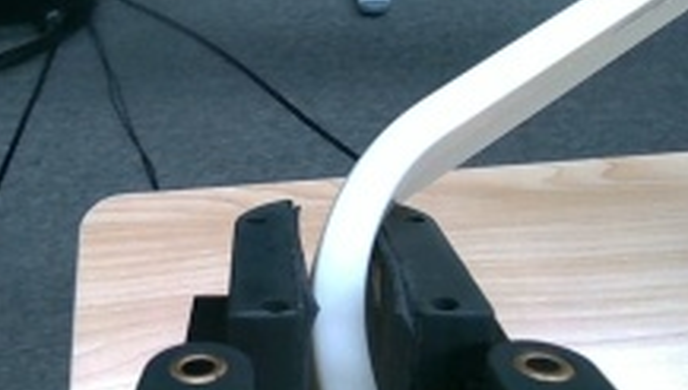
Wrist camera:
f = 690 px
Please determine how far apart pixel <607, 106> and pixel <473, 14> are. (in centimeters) 35.8 cm
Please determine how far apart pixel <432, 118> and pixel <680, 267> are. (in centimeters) 36.3 cm
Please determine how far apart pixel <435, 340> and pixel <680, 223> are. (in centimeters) 41.1 cm
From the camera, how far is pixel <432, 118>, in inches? 4.4 in
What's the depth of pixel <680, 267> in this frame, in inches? 16.6 in
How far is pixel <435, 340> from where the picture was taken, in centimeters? 7.9 cm
